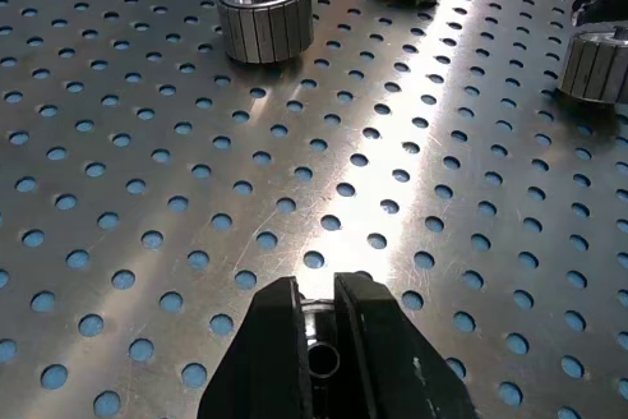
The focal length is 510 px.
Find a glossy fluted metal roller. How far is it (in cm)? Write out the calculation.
Pixel: (266, 15)
Edges: (220, 17), (312, 17)
Size in the image = 312 − 220 = 92 px
True size ≈ 3.6 cm
Depth = focal length × true size ÷ size in the image = 510 × 3.6 ÷ 92 = 20.0 cm
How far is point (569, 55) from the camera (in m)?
0.202
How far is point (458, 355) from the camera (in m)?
0.138
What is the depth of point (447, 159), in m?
0.186
